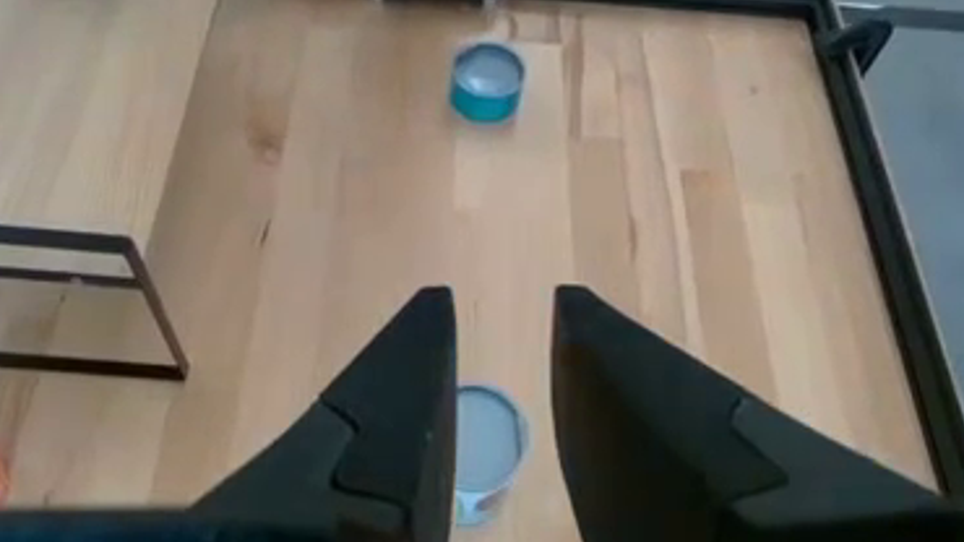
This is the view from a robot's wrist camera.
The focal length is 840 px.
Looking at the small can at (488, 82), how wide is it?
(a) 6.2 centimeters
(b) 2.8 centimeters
(a)

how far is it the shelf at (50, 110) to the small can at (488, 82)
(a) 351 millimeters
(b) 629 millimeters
(a)

